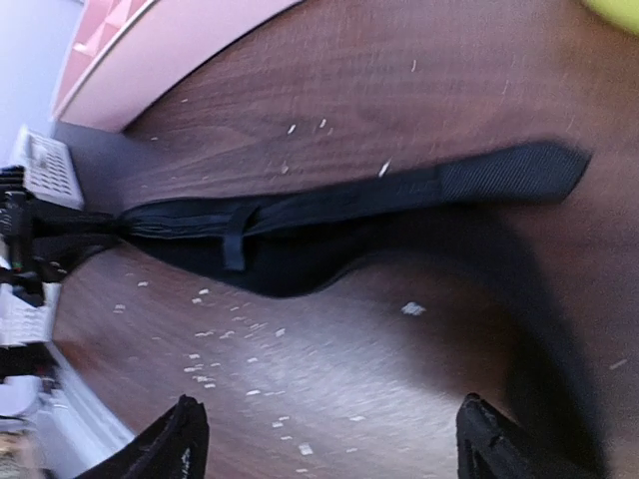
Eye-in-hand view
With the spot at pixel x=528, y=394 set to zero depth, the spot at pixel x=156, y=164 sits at 15.2 cm.
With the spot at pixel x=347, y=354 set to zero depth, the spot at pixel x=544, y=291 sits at -4.2 cm.
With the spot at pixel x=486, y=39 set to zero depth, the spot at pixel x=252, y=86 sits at 7.7 cm.
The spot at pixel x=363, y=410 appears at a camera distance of 15.4 cm.
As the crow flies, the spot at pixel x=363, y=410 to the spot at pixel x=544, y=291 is 10.3 cm.
